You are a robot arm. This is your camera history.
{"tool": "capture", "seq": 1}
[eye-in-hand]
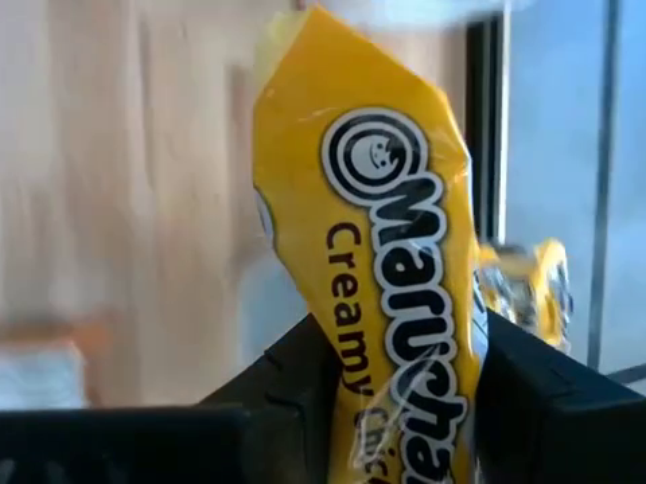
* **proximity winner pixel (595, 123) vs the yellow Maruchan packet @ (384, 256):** The yellow Maruchan packet @ (384, 256)
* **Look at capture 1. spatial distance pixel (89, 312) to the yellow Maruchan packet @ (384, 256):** 0.247 m
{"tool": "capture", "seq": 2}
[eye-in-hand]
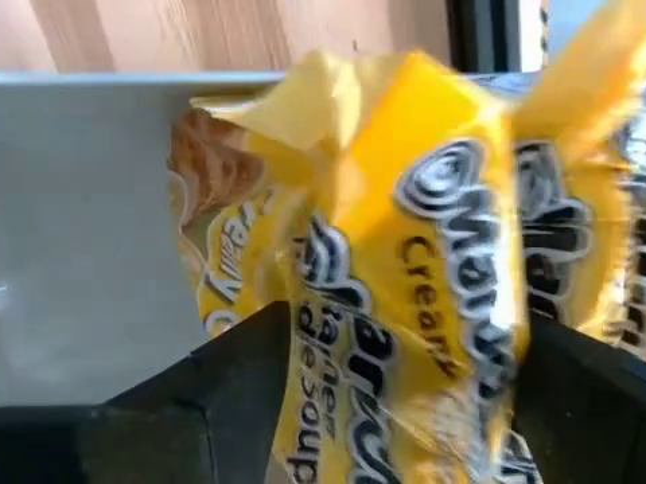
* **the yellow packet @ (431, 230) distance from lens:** 0.073 m
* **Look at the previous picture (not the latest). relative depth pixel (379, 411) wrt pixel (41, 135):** -0.177 m
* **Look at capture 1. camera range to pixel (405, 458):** 0.070 m
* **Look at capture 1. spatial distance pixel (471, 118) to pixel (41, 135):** 0.287 m
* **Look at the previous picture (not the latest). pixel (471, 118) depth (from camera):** 0.338 m
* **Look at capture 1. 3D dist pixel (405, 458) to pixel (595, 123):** 1.843 m
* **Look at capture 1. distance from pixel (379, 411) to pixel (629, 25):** 2.053 m
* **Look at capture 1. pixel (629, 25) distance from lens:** 1.547 m
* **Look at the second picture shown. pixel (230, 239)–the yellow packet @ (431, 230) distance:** 0.053 m
